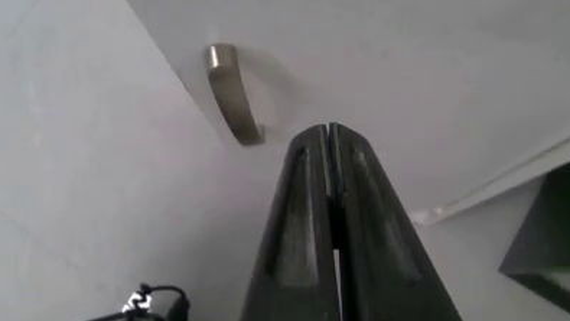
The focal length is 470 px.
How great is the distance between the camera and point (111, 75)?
109.7 cm

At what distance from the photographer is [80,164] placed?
1.064 meters

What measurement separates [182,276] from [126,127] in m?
0.355

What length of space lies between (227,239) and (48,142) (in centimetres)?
47.3

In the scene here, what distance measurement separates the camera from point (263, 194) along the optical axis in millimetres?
1007

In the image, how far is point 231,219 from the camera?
1.004 meters

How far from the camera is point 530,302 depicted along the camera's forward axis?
36.06 inches

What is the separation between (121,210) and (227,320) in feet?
1.081

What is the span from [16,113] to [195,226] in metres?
0.508

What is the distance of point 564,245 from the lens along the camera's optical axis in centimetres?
70.0

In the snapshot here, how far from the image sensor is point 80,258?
1025 millimetres

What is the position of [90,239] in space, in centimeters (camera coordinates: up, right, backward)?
(-17.1, -42.4, -103.0)

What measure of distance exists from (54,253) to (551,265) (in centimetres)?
96.9

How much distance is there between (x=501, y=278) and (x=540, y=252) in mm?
181

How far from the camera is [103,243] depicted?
1025 millimetres

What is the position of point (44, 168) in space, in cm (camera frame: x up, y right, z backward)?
(-1.8, -54.4, -107.3)

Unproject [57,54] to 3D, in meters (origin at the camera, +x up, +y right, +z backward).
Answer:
(0.251, -0.539, -1.124)

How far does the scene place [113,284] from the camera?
1006 mm
